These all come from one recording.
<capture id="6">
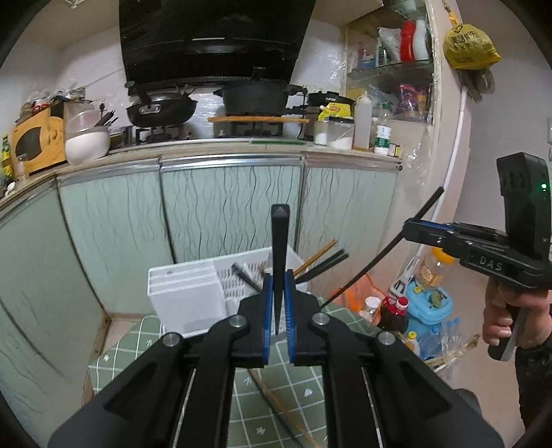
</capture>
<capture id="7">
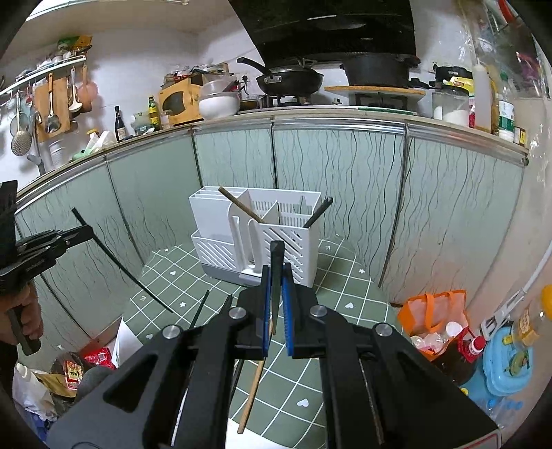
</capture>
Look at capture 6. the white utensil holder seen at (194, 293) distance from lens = 265 millimetres
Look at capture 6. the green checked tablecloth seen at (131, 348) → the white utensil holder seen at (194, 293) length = 242 millimetres
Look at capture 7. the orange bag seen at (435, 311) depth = 475 millimetres
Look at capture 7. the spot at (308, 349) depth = 67 millimetres
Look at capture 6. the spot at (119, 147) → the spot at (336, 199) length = 917 millimetres
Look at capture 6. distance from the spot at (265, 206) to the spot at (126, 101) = 1020 millimetres
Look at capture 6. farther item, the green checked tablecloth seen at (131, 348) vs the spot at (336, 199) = the spot at (336, 199)
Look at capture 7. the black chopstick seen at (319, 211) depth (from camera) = 250 millimetres
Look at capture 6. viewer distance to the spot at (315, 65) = 966 millimetres
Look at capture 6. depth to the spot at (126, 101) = 795 millimetres
